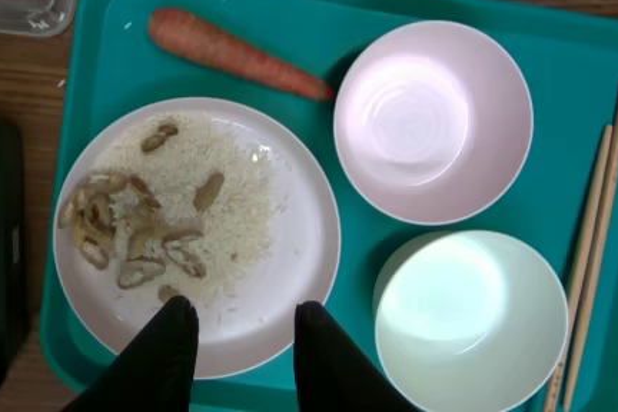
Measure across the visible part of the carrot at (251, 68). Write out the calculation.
Actual size: about 11.3 cm
Endpoints: (150, 18), (310, 98)
Size in the image = sqrt((310 - 150)^2 + (98 - 18)^2) = 179 px
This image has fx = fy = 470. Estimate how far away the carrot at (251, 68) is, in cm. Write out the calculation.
Distance = focal length * actual size / size in the image = 470 * 11.3 / 179 = 29.7 cm
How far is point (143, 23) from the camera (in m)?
0.309
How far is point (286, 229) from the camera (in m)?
0.318
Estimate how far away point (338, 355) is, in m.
0.069
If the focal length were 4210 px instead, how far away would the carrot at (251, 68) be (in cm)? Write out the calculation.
Distance = focal length * actual size / size in the image = 4210 * 11.3 / 179 = 265.8 cm
